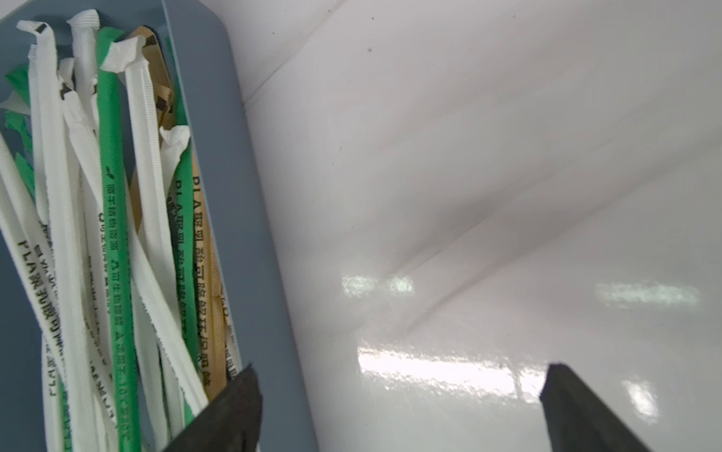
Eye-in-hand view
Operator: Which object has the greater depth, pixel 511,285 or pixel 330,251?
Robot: pixel 330,251
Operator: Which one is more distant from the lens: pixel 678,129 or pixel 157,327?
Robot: pixel 157,327
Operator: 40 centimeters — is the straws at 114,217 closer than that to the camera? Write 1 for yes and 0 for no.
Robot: 1
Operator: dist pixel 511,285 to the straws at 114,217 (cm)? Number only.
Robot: 16.7
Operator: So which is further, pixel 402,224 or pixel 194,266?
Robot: pixel 194,266
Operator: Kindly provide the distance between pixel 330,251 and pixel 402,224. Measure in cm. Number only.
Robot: 3.7
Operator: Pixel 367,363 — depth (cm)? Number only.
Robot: 17.0
